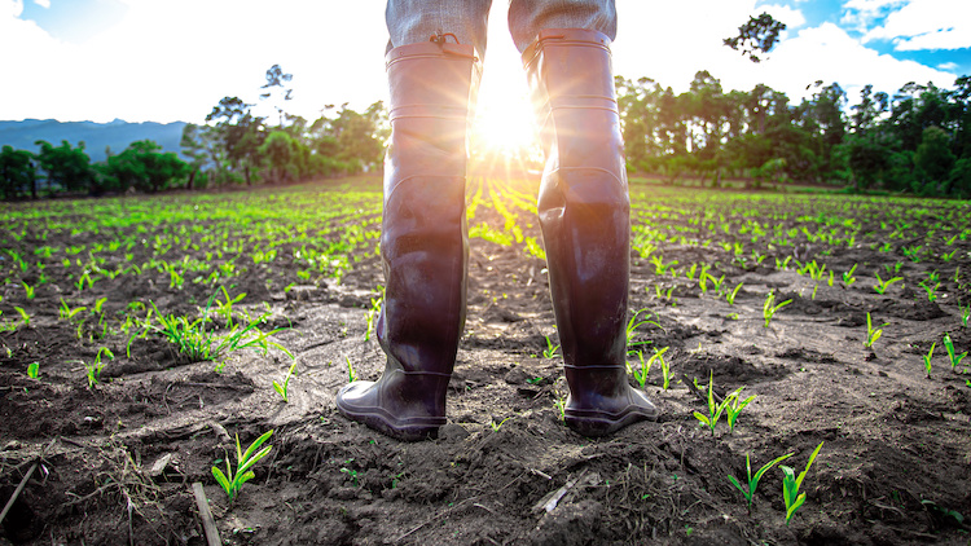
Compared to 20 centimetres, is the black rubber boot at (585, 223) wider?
No.
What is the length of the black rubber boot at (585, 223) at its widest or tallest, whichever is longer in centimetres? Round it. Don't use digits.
Forty-five centimetres.
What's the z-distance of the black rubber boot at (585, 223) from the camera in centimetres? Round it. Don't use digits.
Sixty-two centimetres.
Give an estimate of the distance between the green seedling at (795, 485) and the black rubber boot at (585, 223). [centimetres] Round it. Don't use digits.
Thirty-two centimetres.
